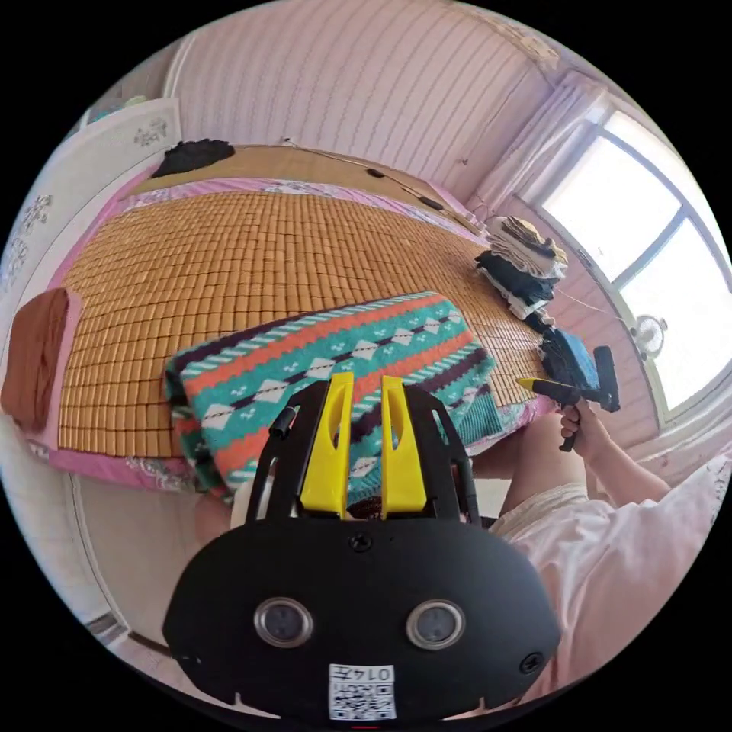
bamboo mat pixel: (229, 259)
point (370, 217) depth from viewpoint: 26.3 in.
